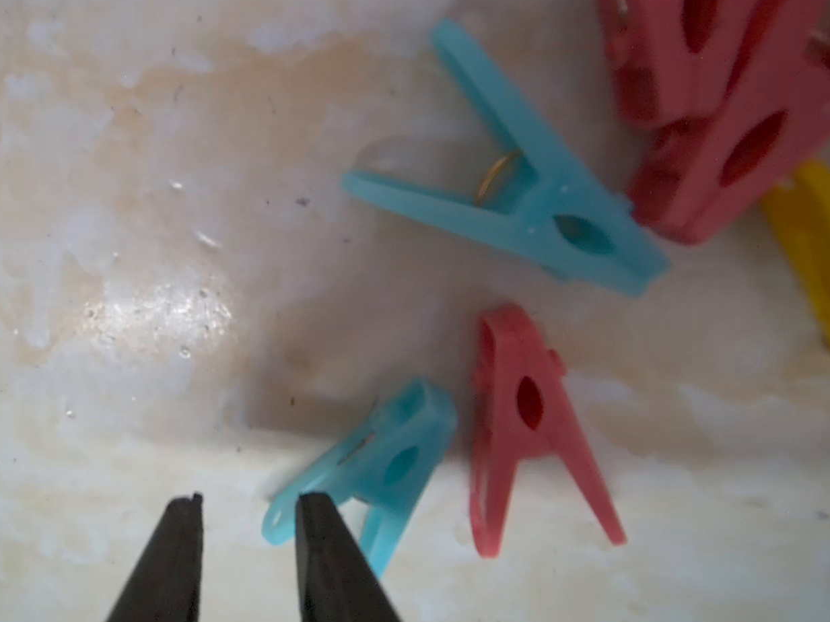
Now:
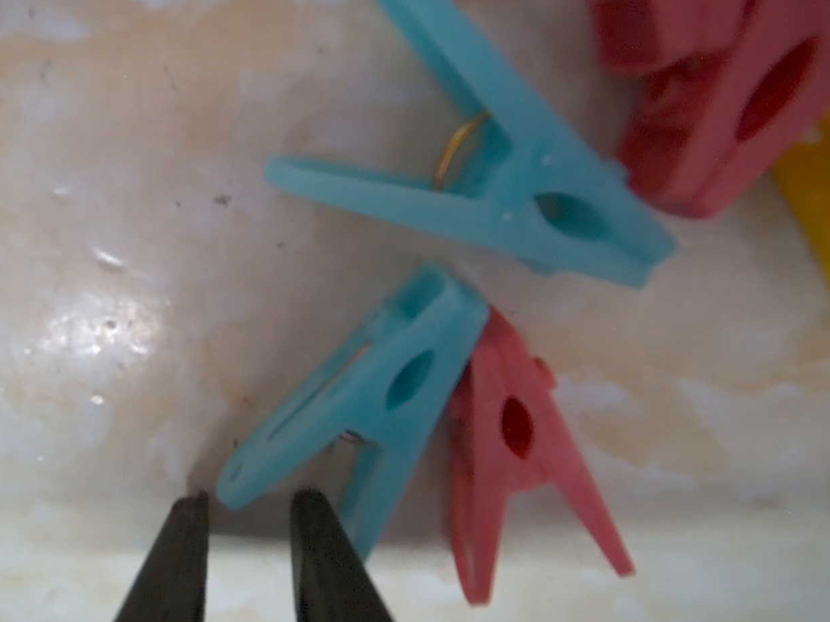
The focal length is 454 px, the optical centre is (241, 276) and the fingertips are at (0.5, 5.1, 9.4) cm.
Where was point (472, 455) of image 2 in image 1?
[491, 422]
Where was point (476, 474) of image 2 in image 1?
[493, 439]
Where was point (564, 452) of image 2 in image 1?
[569, 429]
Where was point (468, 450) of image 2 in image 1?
[488, 417]
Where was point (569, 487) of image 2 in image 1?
[571, 458]
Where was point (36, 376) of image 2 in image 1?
[138, 330]
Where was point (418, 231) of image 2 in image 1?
[460, 237]
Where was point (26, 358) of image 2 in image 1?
[133, 315]
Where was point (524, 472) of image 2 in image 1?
[534, 442]
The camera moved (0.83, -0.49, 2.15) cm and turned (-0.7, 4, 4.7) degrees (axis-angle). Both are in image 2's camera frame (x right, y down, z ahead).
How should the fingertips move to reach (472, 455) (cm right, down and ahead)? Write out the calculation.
Same point in image 1: (491, 422)
Lens distortion: small
With the camera's turn undone = (491, 422) rotated by (0.7, -4, -4.7) degrees = (461, 392)
Disparity in y = 392 - 455 = -63 px
Pixels from centre = 392 - 276 = 116 px
Depth = (focal length * move down - pixels from centre * move ahead) / disparity = (454 * (-0.49) - 116 * 2.15) / (-63) = (-222.46 - 249.4) / (-63) = -471.86 / (-63) = 7.5 cm
Right of the camera = (x - centre x) * depth / focal length = (472 - 241) * 7.5 / 454 = 3.8 cm
Down from the camera = (y - centre y) * depth / focal length = (455 - 276) * 7.5 / 454 = 3.0 cm
Offset = (right, down, depth) - fingertips = (3.8, 3.0, 7.5) - (0.5, 5.1, 9.4) = (3.3, -2.1, -1.9) cm
Between the fingers? no
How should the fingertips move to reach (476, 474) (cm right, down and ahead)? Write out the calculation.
Same point in image 1: (493, 439)
Lens distortion: small
With the camera's turn undone = (493, 439) rotated by (0.7, -4, -4.7) degrees = (464, 408)
Disparity in y = 408 - 474 = -66 px
Pixels from centre = 408 - 276 = 132 px
Depth = (focal length * move down - pixels from centre * move ahead) / disparity = (454 * (-0.49) - 132 * 2.15) / (-66) = (-222.46 - 283.8) / (-66) = -506.26 / (-66) = 7.7 cm
Right of the camera: about 4.0 cm
Down from the camera: about 3.1 cm
Offset = (right, down, depth) - fingertips = (4.0, 3.1, 7.7) - (0.5, 5.1, 9.4) = (3.5, -2.0, -1.7) cm
Between the fingers? no
